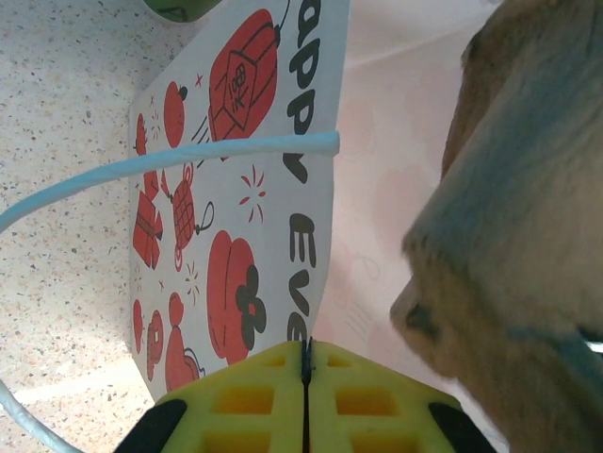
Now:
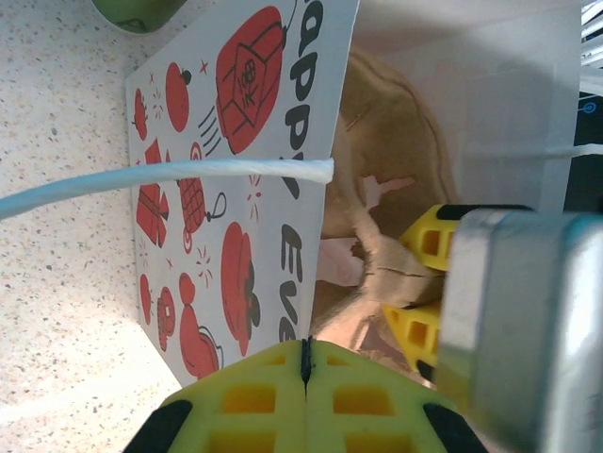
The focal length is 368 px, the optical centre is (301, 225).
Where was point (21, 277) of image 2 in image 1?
[46, 259]
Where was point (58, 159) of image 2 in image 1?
[90, 142]
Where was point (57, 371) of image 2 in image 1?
[74, 356]
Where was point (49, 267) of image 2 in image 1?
[74, 250]
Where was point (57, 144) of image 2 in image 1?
[90, 127]
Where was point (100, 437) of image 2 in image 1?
[112, 426]
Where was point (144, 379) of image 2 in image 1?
hidden
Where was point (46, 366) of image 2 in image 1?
[64, 351]
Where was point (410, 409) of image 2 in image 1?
on the gripper
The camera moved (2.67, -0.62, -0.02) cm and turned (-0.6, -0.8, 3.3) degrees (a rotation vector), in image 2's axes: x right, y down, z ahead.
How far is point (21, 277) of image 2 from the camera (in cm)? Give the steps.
Same point in image 1: (46, 259)
Lens distortion: small
Without the rotation = (46, 259) rotated by (0.6, 0.8, -3.3) degrees = (56, 269)
Parallax in x = 56 - 21 = 35 px
Pixels from centre = 56 - 301 = -245 px
Depth = (focal length * move right - pixels from centre * move ahead) / parallax = (368 * 2.67 - (-245) * (-0.02)) / 35 = (982.56 - 4.9) / 35 = 977.66 / 35 = 27.9 cm
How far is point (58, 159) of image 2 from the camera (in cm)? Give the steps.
Same point in image 1: (90, 142)
Lens distortion: small
Without the rotation = (90, 142) rotated by (0.6, 0.8, -3.3) degrees = (92, 151)
Parallax in x = 92 - 58 = 34 px
Pixels from centre = 92 - 301 = -209 px
Depth = (focal length * move right - pixels from centre * move ahead) / parallax = (368 * 2.67 - (-209) * (-0.02)) / 34 = (982.56 - 4.18) / 34 = 978.38 / 34 = 28.8 cm
